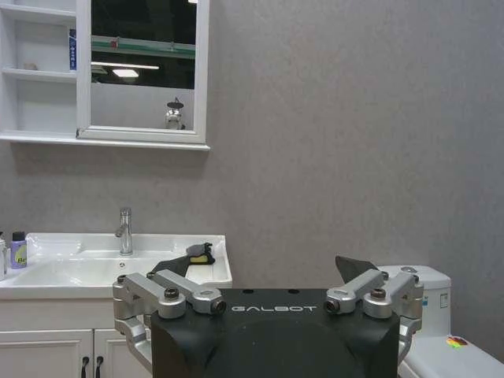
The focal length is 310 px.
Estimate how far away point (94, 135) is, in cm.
113.9
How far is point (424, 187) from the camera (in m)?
1.46
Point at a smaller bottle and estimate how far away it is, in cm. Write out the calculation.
Location: (18, 244)
Edge pixels: (19, 231), (19, 268)
Size in pixels = 268 − 231 = 37 px
True size ≈ 12.2 cm
Depth = focal length × true size ÷ size in pixels = 310 × 12.2 ÷ 37 = 102.2 cm
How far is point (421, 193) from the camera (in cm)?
145.8
